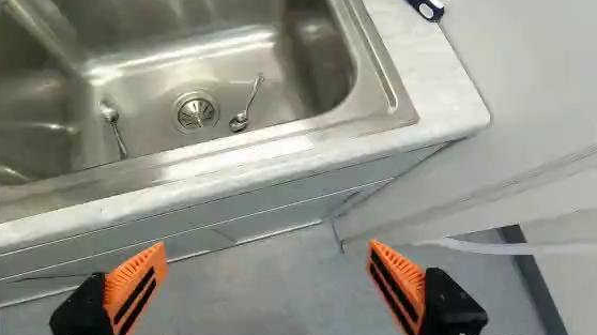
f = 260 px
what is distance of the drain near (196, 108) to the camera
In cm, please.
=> 58.2
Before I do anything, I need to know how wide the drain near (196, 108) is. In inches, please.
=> 3.7
